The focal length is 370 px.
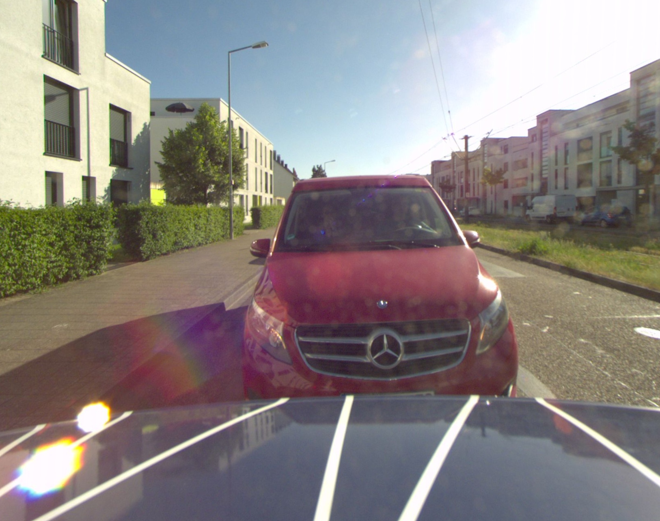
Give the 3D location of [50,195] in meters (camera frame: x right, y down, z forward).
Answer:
(-8.47, -2.03, 11.59)

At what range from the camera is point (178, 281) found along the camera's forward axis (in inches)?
324

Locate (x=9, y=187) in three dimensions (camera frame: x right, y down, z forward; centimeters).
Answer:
(-837, -196, 1001)

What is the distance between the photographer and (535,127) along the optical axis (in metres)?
47.9

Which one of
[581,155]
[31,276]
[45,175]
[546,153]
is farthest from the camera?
[546,153]

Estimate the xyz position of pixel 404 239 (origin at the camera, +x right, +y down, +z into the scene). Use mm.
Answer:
(833, -241, 4008)

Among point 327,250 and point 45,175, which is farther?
point 45,175

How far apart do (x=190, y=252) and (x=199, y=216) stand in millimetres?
1330

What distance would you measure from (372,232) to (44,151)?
11.0 m

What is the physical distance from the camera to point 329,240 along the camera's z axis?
4.09 m

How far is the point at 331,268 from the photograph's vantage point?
2924mm

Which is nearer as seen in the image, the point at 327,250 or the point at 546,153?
the point at 327,250

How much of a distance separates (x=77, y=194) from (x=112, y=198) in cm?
216

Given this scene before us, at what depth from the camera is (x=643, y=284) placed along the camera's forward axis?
19.7 ft

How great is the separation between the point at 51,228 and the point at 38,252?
0.47 meters

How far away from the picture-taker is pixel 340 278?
8.85 ft

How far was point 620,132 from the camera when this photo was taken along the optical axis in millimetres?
31237

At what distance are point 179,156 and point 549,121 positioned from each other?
44008mm

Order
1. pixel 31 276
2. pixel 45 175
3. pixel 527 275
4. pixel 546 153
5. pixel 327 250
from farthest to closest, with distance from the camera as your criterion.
pixel 546 153 > pixel 45 175 > pixel 527 275 > pixel 31 276 > pixel 327 250

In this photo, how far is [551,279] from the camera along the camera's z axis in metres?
7.65

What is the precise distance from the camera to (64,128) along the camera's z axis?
12.0 metres

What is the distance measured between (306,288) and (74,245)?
263 inches
